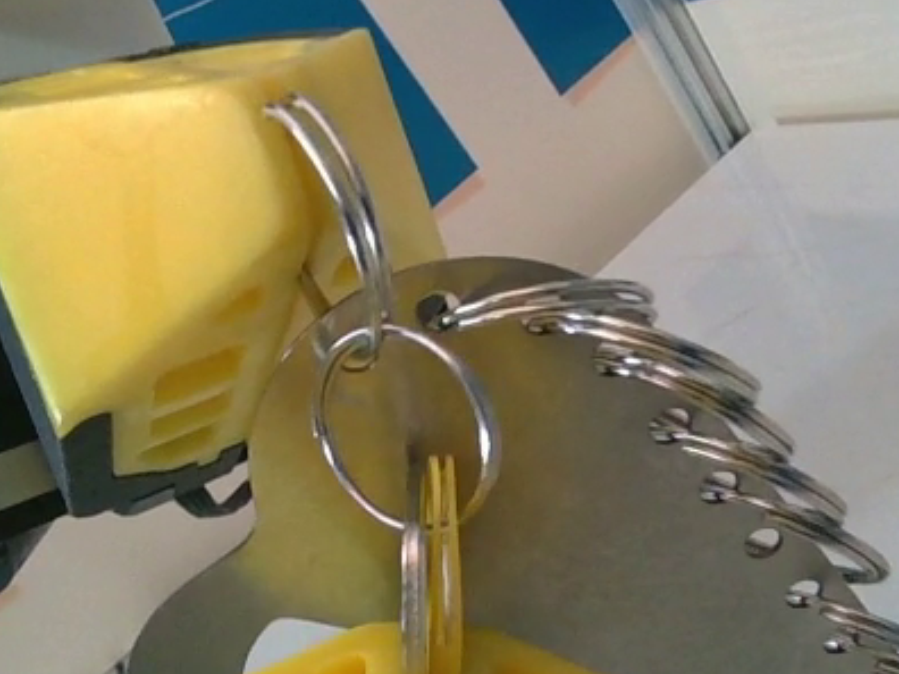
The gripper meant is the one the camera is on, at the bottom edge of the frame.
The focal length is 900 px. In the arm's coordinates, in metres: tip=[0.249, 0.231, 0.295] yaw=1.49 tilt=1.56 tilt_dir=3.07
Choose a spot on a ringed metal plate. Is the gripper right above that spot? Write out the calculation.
Ringed metal plate: at (657, 559)
Going straight down, the gripper lands at: (437, 672)
Offset right in the image ≈ 0.025 m
Offset up in the image ≈ 0.005 m
Image right, in the arm's axes = (cos(yaw), sin(yaw)) = (cos(1.49), sin(1.49)) = (0.081, 0.997)
Image up, in the arm's axes = (-sin(yaw), cos(yaw)) = (-0.997, 0.081)
Move = offset right × image right + offset up × image up = 0.025 × (0.081, 0.997) + 0.005 × (-0.997, 0.081) = (-0.003, 0.025) m
Goal = tip + move = (0.249, 0.231) + (-0.003, 0.025) = (0.246, 0.256) m
Length of the move = √((-0.003)² + 0.025²) = 0.025 m
Lined up (within 0.02 m)? 0.025 ≥ 0.02, so no
